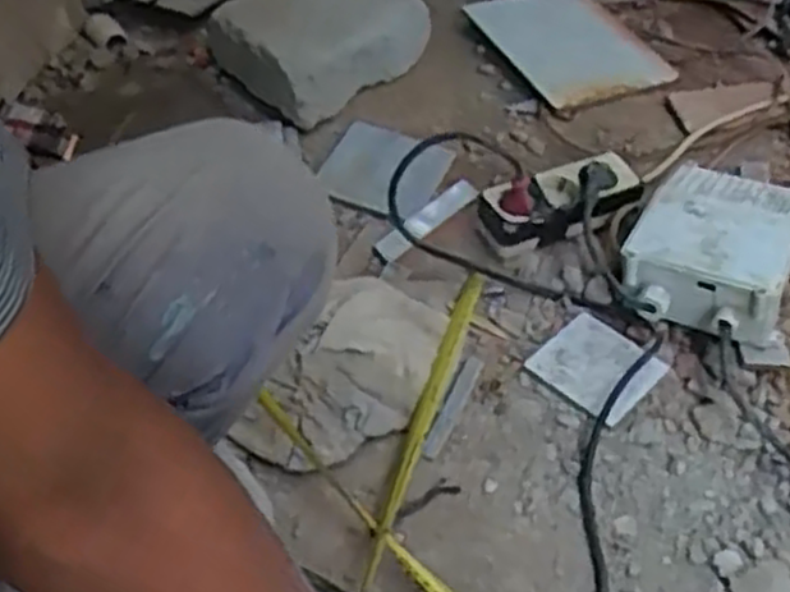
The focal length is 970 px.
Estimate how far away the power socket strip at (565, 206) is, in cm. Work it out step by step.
Edges: (476, 230), (639, 176)
True span ≈ 16.0 cm
Apparent span = √((639 - 476)² + (230 - 176)²) = 172 px
Depth = focal length × true span / apparent span = 970 × 16.0 / 172 = 90.2 cm
